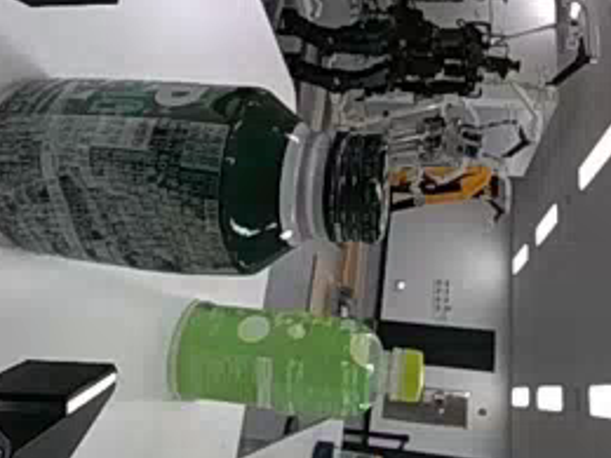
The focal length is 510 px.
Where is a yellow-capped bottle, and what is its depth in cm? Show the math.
Location: (273, 360)
Endpoints: (173, 350), (420, 376)
Size in pixels = sqrt((420 - 173)^2 + (376 - 350)^2) = 248 px
Real size ≈ 14.8 cm
Depth = focal length * real size / size in pixels = 510 * 14.8 / 248 = 30.4 cm
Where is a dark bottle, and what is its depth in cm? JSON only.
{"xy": [113, 174], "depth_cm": 15.7}
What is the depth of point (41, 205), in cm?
16.3
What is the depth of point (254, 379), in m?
0.295
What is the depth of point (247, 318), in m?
0.314
